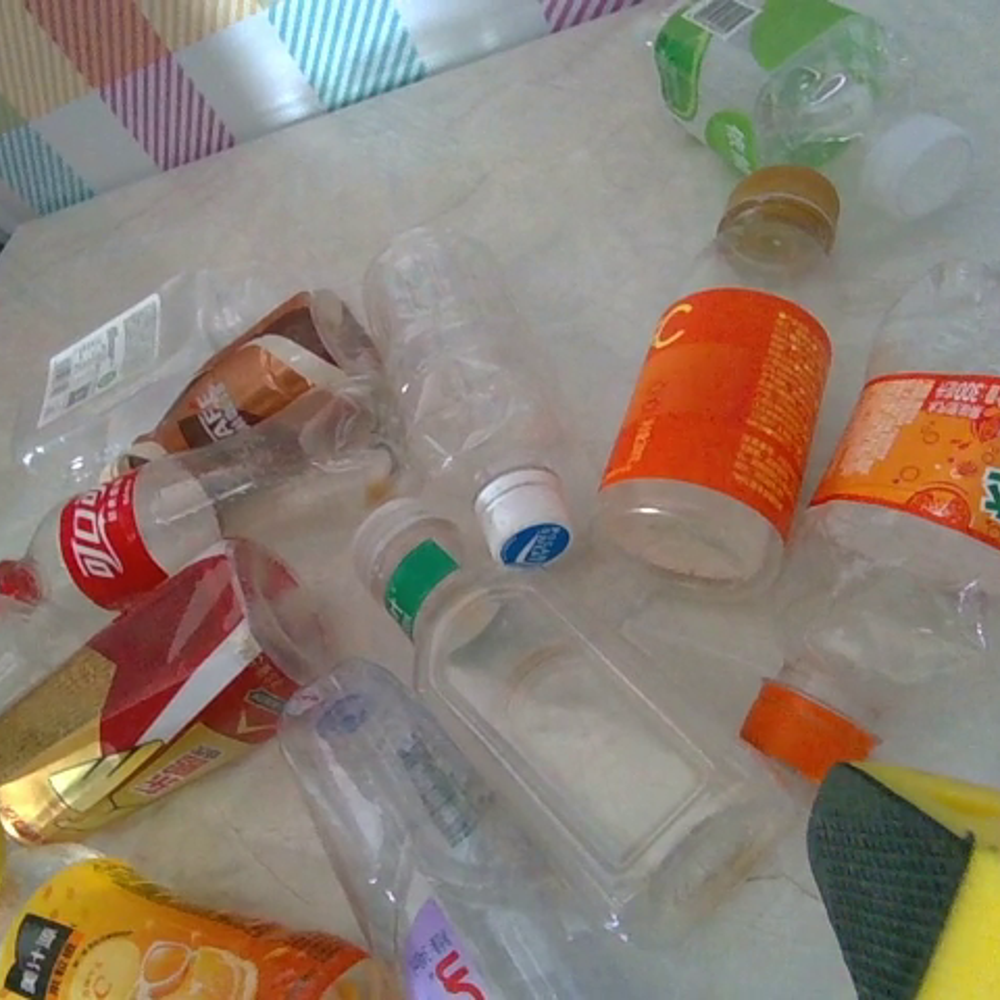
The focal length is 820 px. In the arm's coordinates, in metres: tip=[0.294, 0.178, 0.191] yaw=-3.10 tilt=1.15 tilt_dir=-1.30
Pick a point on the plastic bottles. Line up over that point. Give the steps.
Plastic bottles: at (569, 730)
Going straight down, the gripper lands at: (712, 978)
Offset right in the image ~ -0.015 m
Offset up in the image ~ 0.055 m
Image right, in the arm's axes = (cos(yaw), sin(yaw)) = (cos(-3.10), sin(-3.10)) = (-0.999, -0.042)
Image up, in the arm's axes = (-sin(yaw), cos(yaw)) = (0.042, -0.999)
Move = offset right * image right + offset up * image up = -0.015 * (-0.999, -0.042) + 0.055 * (0.042, -0.999) = (0.017, -0.054) m
Goal = tip + move = (0.294, 0.178) + (0.017, -0.054) = (0.311, 0.124) m
Distance to move = sqrt(0.017**2 + (-0.054)**2) = 0.057 m
Lined up already (within 0.02 m)? 0.057 >= 0.02, so no
